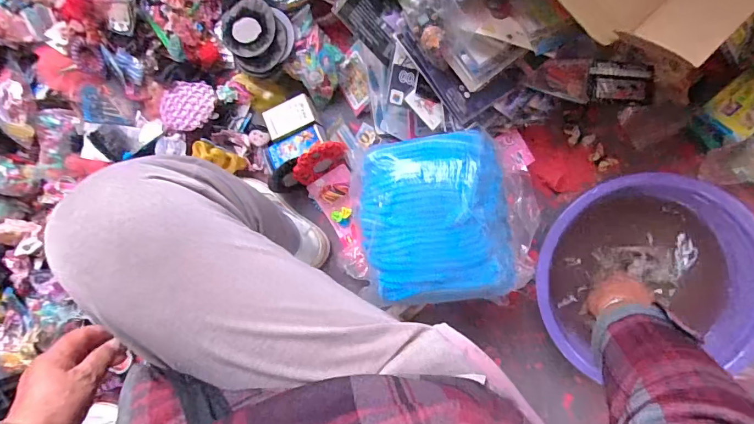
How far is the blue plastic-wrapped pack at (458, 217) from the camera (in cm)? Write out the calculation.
Edges: (356, 214), (539, 214)
Real span ≈ 24.8 cm
Span in pixels = 539 - 356 = 183 px
Focal length ≈ 430 px
Distance = focal length · real span / span in pixels = 430 · 24.8 / 183 = 58.3 cm
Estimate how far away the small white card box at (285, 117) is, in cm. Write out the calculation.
Edges: (266, 128), (312, 105)
Real span ≈ 8.4 cm
Span in pixels = √((312 - 266)² + (128 - 105)²) = 51 px
Distance = focal length · real span / span in pixels = 430 · 8.4 / 51 = 70.8 cm
